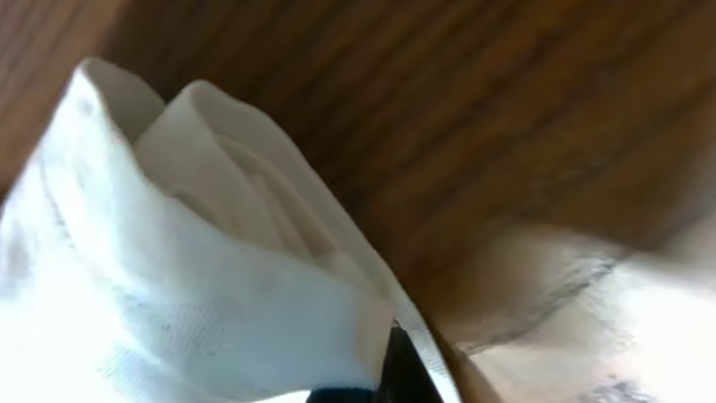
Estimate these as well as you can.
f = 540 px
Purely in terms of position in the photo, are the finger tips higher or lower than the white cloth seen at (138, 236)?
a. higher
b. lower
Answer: b
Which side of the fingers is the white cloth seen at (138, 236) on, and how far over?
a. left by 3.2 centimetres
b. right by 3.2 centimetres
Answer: a
